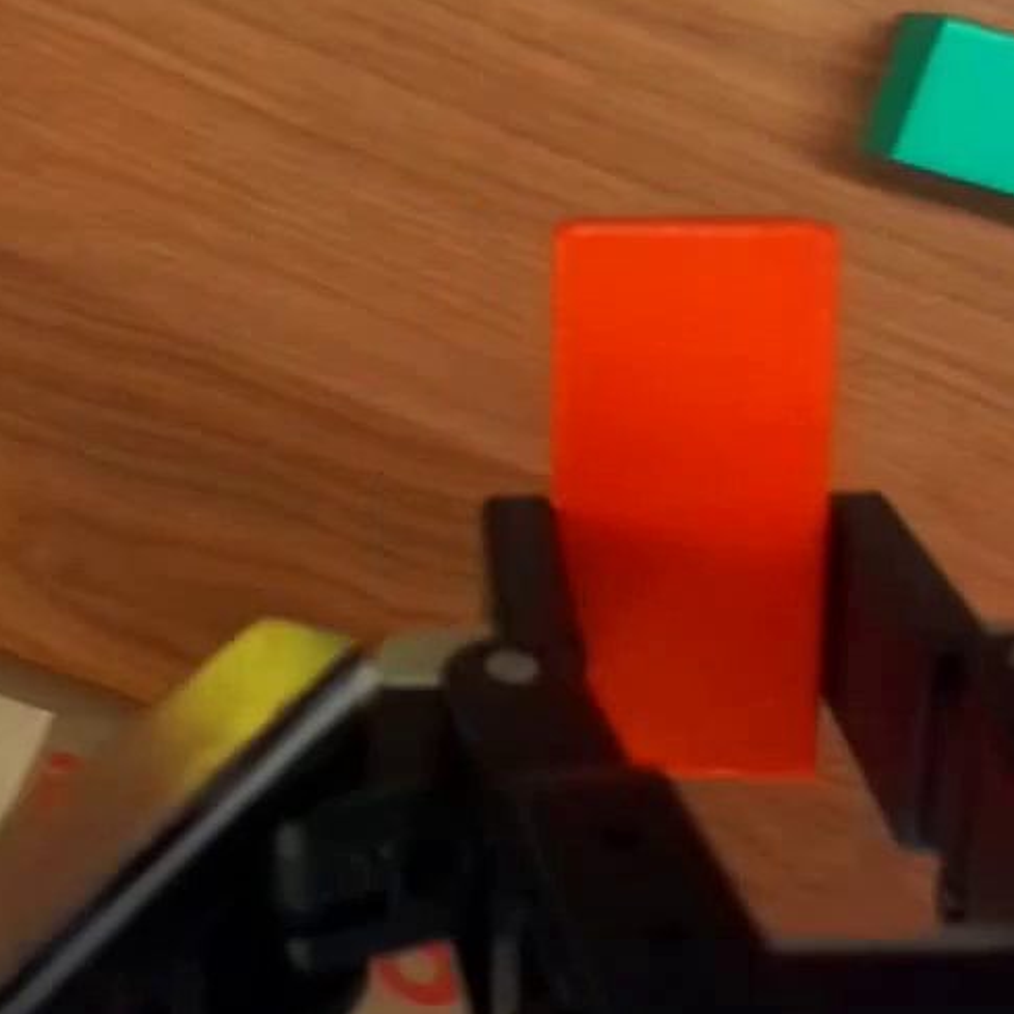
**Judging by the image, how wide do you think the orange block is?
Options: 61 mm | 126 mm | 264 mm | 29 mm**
29 mm

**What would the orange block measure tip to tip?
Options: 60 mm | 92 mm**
60 mm

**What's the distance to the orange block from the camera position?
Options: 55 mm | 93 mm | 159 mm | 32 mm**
159 mm

